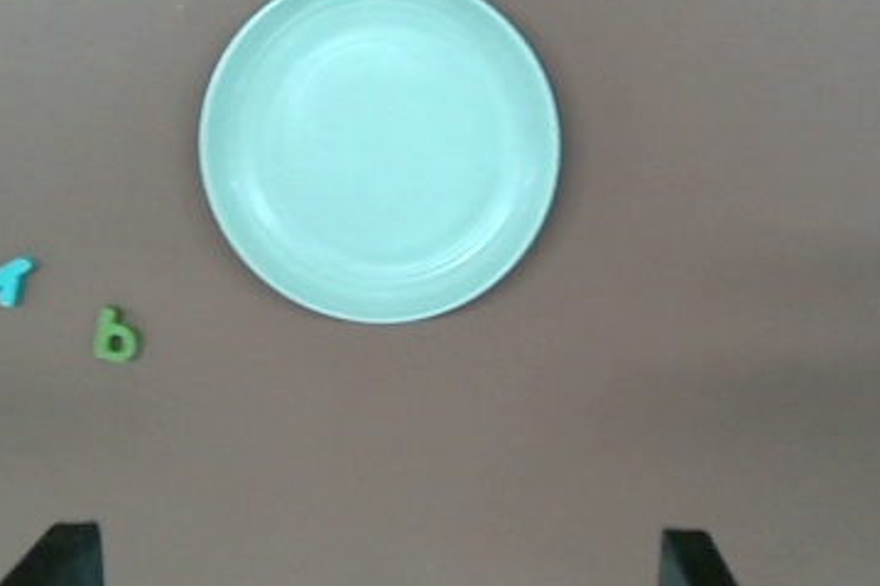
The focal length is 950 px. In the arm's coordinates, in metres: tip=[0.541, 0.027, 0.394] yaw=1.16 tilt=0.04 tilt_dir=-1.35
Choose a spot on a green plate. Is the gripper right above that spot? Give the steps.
Green plate: pixel (378, 143)
Spot straight below the gripper: (450, 212)
Offset right in the picture ≈ -0.042 m
Offset up in the picture ≈ 0.041 m
Picture right, in the arm's axes = (cos(yaw), sin(yaw)) = (cos(1.16), sin(1.16)) = (0.399, 0.917)
Picture up, in the arm's axes = (-sin(yaw), cos(yaw)) = (-0.917, 0.399)
Move = offset right × picture right + offset up × picture up = -0.042 × (0.399, 0.917) + 0.041 × (-0.917, 0.399) = (-0.054, -0.022) m
New position = tip + move = (0.541, 0.027) + (-0.054, -0.022) = (0.487, 0.005) m
Distance to move = √((-0.054)² + (-0.022)²) = 0.058 m
Lined up (within 0.02 m)? 0.058 ≥ 0.02, so no
